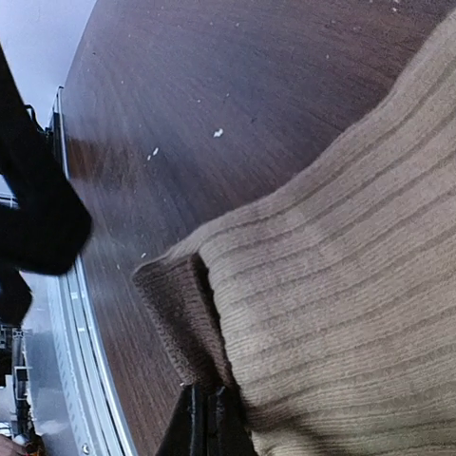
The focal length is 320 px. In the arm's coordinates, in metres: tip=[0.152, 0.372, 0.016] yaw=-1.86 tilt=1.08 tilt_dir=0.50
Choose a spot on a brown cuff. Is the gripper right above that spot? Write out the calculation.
Brown cuff: pixel (179, 314)
Spot straight below the gripper: (219, 395)
Error right in the image: about -0.008 m
Error up in the image: about 0.027 m
Image right, in the arm's axes = (cos(yaw), sin(yaw)) = (cos(-1.86), sin(-1.86)) = (-0.285, -0.958)
Image up, in the arm's axes = (-sin(yaw), cos(yaw)) = (0.958, -0.285)
Move = error right * image right + error up * image up = -0.008 * (-0.285, -0.958) + 0.027 * (0.958, -0.285) = (0.028, 0.000) m
Goal = tip + move = (0.152, 0.372) + (0.028, 0.000) = (0.180, 0.372) m
Length of the move = sqrt(0.028^2 + 0.000^2) = 0.028 m
Lined up (within 0.02 m)? 0.028 >= 0.02, so no
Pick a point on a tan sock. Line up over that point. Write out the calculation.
Tan sock: pixel (349, 286)
Spot straight below the gripper: (219, 395)
Error right in the image: about 0.048 m
Error up in the image: about 0.032 m
Image right, in the arm's axes = (cos(yaw), sin(yaw)) = (cos(-1.86), sin(-1.86)) = (-0.285, -0.958)
Image up, in the arm's axes = (-sin(yaw), cos(yaw)) = (0.958, -0.285)
Move = error right * image right + error up * image up = 0.048 * (-0.285, -0.958) + 0.032 * (0.958, -0.285) = (0.017, -0.055) m
Goal = tip + move = (0.152, 0.372) + (0.017, -0.055) = (0.169, 0.317) m
Length of the move = sqrt(0.017^2 + (-0.055)^2) = 0.058 m
Already lined up (within 0.02 m)? 0.058 >= 0.02, so no
